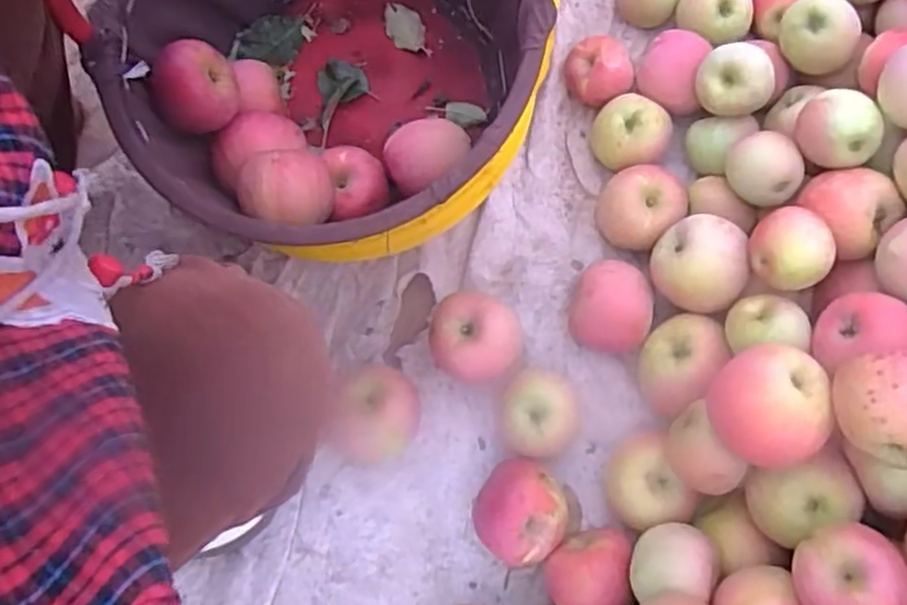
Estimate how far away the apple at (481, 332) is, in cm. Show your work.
Endpoints: (429, 338), (522, 338)
Real size ≈ 8.6 cm
Size in the image = 522 - 429 = 93 px
Focal length ≈ 720 px
Distance from the camera = focal length * real size / size in the image = 720 * 8.6 / 93 = 66.6 cm
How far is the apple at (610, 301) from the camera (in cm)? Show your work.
Endpoints: (611, 258), (612, 355)
Real size ≈ 8.9 cm
Size in the image = sqrt((612 - 611)^2 + (355 - 258)^2) = 97 px
Distance from the camera = focal length * real size / size in the image = 720 * 8.9 / 97 = 66.1 cm
